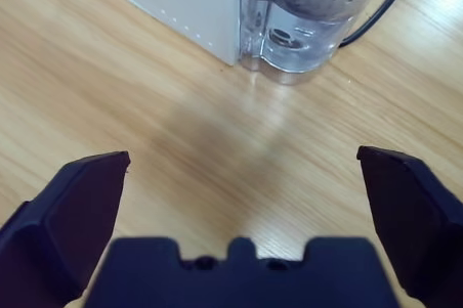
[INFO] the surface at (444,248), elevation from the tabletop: 182 mm
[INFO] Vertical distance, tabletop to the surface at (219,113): 0 mm
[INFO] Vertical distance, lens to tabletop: 259 mm
